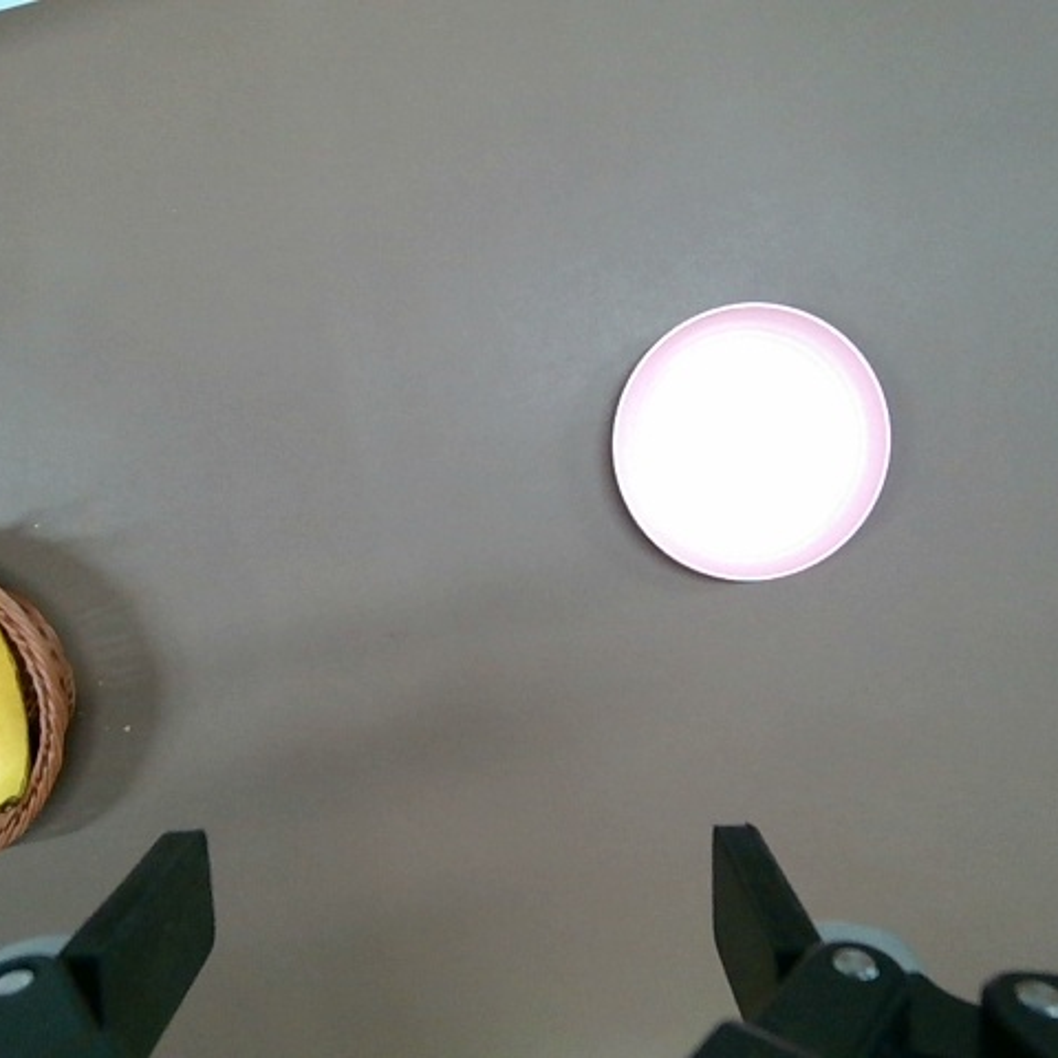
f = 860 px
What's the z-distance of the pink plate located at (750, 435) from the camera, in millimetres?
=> about 615 mm
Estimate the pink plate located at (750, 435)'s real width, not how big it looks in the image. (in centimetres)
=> about 19.5 cm
